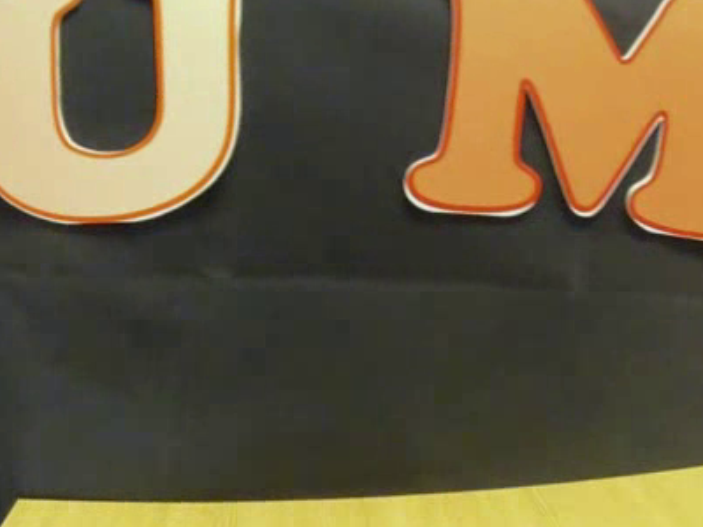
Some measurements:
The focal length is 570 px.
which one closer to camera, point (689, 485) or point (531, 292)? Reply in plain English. Point (689, 485) and point (531, 292) differ in depth, and the closer of them is point (531, 292).
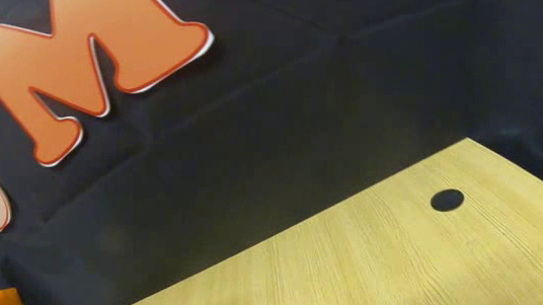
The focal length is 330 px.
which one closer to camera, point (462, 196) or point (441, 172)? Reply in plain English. Point (462, 196) and point (441, 172) differ in depth, and the closer of them is point (462, 196).
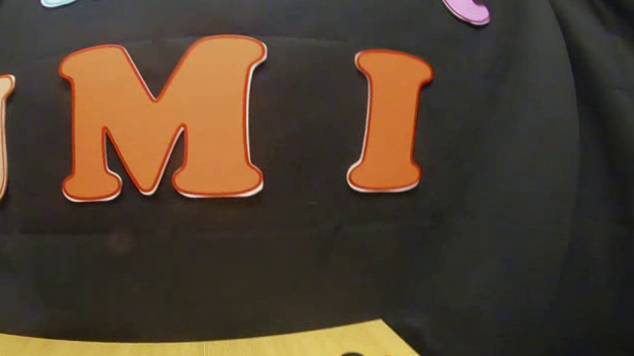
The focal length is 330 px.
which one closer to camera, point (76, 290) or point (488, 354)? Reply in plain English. Point (76, 290) and point (488, 354) differ in depth, and the closer of them is point (76, 290).
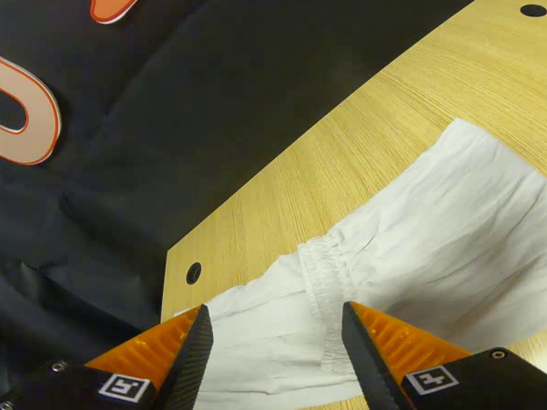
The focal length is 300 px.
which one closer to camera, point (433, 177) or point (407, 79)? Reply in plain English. Point (433, 177) and point (407, 79) differ in depth, and the closer of them is point (433, 177).
